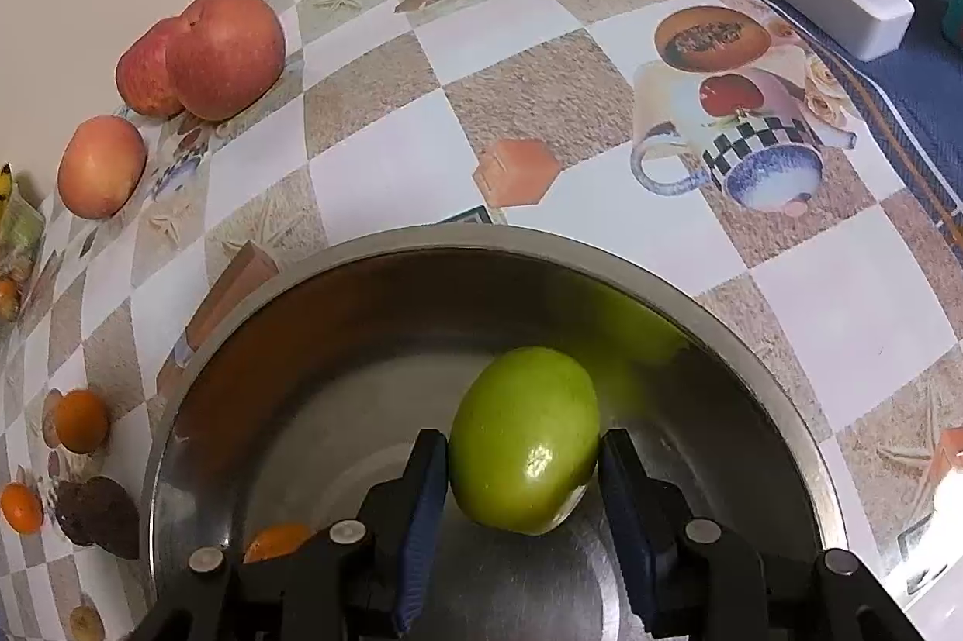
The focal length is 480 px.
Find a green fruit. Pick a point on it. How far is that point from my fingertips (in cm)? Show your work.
Where the fingertips would meet: pixel (522, 452), depth ≈ 12.9 cm
Green fruit: pixel (522, 444), depth ≈ 10.4 cm
Forward = object depth − fingertip depth = 10.4 − 12.9 = -2.5 cm
Right of the fingertips ≈ 0.0 cm
Down from the fingertips ≈ -0.9 cm
Straight-line distance = √(forward² + right² + down²) = √((-2.5)² + 0.0² + (-0.9)²) = 2.7 cm
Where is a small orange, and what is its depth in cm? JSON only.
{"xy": [281, 539], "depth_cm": 13.0}
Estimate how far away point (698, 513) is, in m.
0.120
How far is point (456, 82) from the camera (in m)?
0.176
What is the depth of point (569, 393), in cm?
11.2
